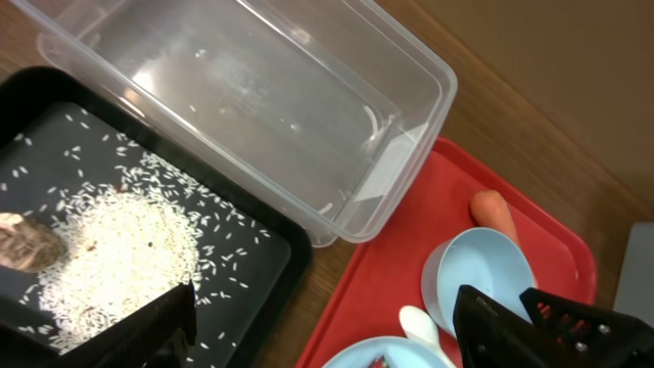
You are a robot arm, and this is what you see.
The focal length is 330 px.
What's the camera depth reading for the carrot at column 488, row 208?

363 mm

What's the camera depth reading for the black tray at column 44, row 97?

273 mm

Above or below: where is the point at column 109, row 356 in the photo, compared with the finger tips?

below

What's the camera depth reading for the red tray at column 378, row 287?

338 mm

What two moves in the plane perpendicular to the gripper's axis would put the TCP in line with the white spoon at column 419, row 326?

93 mm right and 203 mm down

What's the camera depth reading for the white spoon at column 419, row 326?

334 mm

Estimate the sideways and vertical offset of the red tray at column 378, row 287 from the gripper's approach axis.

52 mm right and 170 mm down

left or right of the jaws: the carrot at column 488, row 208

right

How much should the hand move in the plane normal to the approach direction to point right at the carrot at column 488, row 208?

177 mm right and 110 mm down

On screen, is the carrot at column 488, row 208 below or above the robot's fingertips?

above

